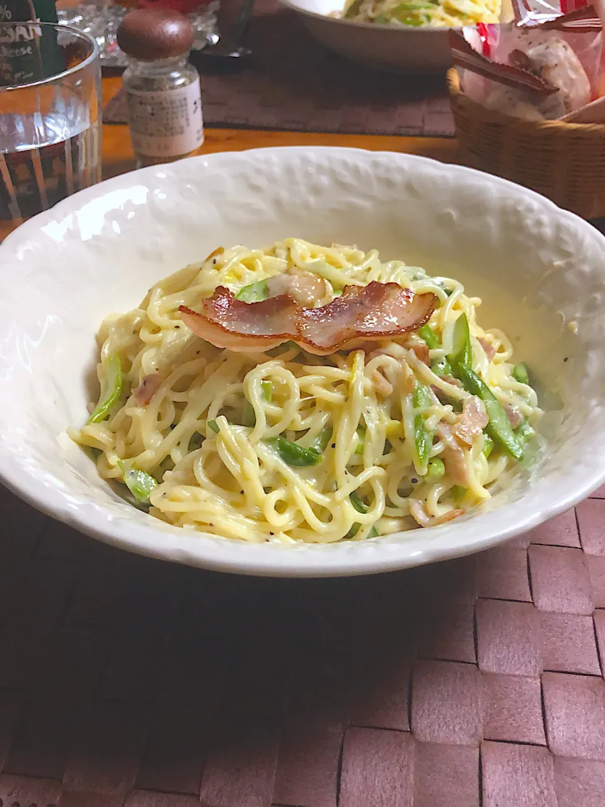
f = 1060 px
camera-to-wooden shaker lid distance (inches) ... 21
the green asparagus piece @ (492, 410) depth (inches) ... 17
the bacon bit @ (310, 322) camera range (inches) ... 16
the pepper shaker @ (161, 86) distance from the creamy pasta @ (308, 409) (inches) ... 9
the spot at (137, 94) depth estimate (inches) ... 22
camera depth of the plastic bread bag @ (504, 85) (inches) ... 21
the creamy pasta @ (308, 409) camera range (inches) ... 17
farther one between the spot at (357, 521) and the spot at (572, 149) ... spot at (572, 149)
